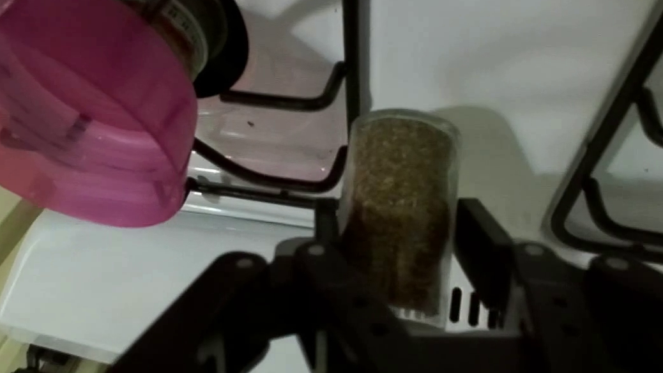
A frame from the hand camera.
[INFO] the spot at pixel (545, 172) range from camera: 24.0 cm.
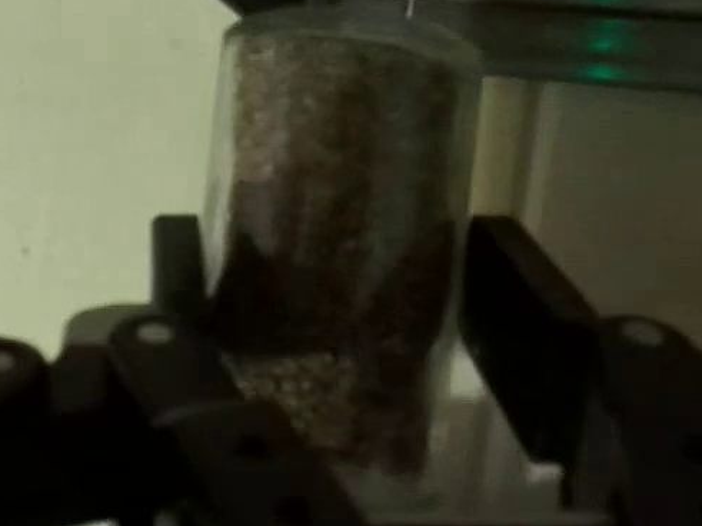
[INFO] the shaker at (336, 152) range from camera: 15.2 cm.
